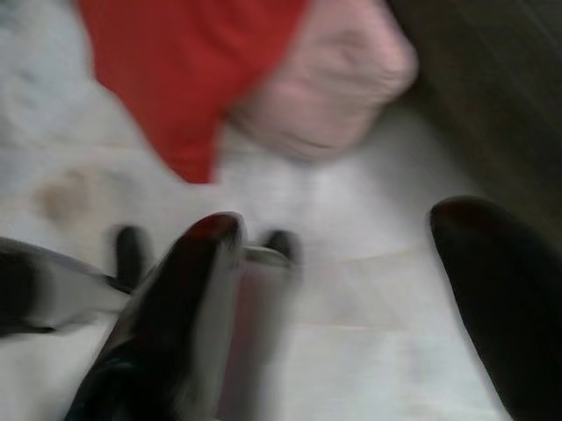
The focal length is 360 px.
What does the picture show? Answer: A blurry view from a gripper shows its dark fingers over a pale surface, with red and pink fabric-like items at the top.
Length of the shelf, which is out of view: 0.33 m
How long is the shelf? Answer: The shelf is 0.33 m long.
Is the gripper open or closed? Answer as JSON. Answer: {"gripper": "open"}
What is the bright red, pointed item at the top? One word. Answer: Cloth
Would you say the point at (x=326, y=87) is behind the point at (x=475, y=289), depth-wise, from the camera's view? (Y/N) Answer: Y
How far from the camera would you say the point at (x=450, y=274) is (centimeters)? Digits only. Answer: 8.9
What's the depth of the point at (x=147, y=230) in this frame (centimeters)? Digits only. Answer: 65.0
